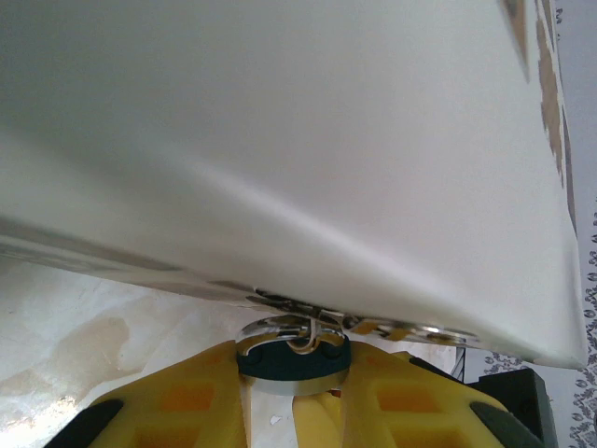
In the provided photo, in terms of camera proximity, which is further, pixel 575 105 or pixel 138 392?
pixel 575 105

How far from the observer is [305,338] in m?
0.082

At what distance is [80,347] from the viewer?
121 mm

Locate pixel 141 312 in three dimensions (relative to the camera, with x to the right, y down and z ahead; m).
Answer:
(-0.057, 0.032, 0.138)

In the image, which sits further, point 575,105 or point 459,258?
point 575,105

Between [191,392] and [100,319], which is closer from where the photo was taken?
[191,392]

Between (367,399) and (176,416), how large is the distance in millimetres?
32

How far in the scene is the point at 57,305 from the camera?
0.114m

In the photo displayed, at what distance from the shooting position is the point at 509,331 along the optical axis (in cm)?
7.7

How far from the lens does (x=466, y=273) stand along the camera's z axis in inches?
2.62

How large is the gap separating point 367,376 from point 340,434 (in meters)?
0.044

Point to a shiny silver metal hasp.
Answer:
[280, 301]

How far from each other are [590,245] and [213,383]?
0.671m

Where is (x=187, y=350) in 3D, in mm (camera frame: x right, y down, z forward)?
(-45, 53, 157)

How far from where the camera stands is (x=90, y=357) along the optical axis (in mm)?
123

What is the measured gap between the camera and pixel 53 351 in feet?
0.374

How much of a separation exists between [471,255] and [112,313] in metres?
0.117

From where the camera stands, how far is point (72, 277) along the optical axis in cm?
11.7
